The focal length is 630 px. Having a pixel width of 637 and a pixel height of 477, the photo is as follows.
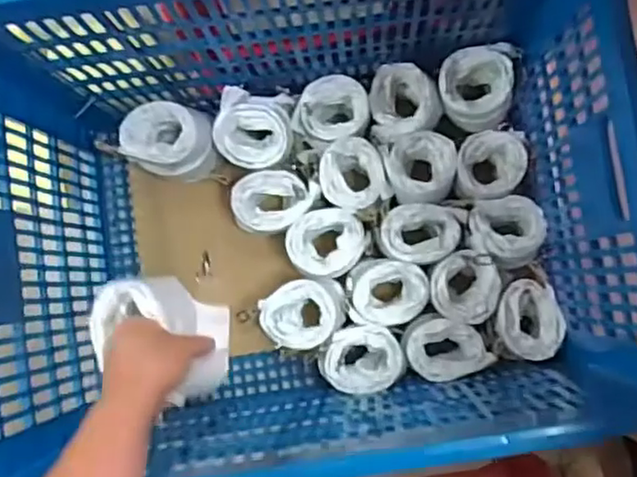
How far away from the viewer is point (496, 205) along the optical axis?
86.0 cm

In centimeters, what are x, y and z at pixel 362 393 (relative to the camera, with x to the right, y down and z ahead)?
(6.0, 20.5, 82.7)

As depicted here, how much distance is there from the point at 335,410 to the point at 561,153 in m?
0.416

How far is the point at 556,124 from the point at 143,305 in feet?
1.739

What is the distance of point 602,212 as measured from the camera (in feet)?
2.111

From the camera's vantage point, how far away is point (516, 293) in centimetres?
83.1

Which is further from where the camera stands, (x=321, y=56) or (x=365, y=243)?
(x=365, y=243)

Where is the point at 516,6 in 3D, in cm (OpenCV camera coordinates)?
(24.9, -29.1, 75.8)

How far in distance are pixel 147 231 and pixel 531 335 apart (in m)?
0.576

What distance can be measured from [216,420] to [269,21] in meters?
0.491

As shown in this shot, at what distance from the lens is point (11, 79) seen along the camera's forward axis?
0.735m

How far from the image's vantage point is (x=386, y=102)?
86.3cm

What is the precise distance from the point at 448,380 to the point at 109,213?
22.15 inches

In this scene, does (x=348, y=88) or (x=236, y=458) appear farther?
(x=348, y=88)

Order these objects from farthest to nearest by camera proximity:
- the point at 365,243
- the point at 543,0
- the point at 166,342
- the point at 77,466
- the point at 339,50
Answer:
the point at 365,243, the point at 339,50, the point at 543,0, the point at 166,342, the point at 77,466

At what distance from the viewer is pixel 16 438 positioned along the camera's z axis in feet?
2.185

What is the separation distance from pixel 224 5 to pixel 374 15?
169mm

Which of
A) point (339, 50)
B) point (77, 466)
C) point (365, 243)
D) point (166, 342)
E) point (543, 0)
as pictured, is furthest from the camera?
point (365, 243)

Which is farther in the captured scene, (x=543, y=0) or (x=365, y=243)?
(x=365, y=243)

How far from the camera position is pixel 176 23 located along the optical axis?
26.76 inches

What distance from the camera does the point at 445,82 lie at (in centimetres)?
81.9

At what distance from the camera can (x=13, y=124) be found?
0.782 metres

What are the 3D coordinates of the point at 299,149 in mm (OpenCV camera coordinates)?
(-26, -132, 932)
